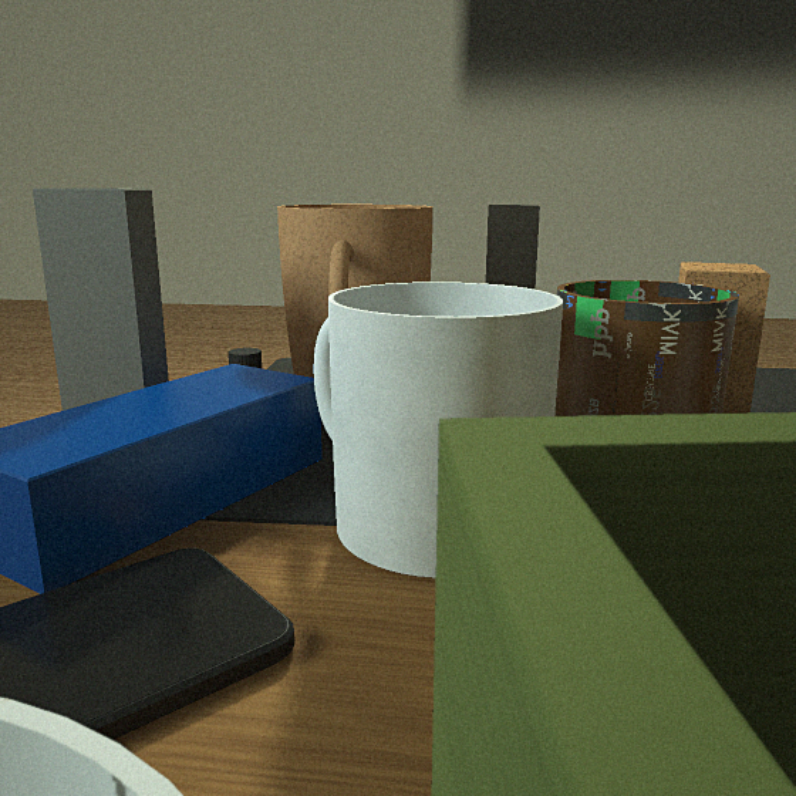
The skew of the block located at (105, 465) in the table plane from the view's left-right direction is 58°.
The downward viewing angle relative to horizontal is 16°.
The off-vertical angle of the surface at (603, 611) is 90°.
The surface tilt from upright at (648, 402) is 1°.
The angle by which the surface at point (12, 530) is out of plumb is 0°.
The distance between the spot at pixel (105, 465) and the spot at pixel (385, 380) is 105 mm.
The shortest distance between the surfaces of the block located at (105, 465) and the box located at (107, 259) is 19 mm.
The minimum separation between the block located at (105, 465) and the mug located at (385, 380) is 12 mm.
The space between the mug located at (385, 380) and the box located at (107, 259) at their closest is 92 mm.
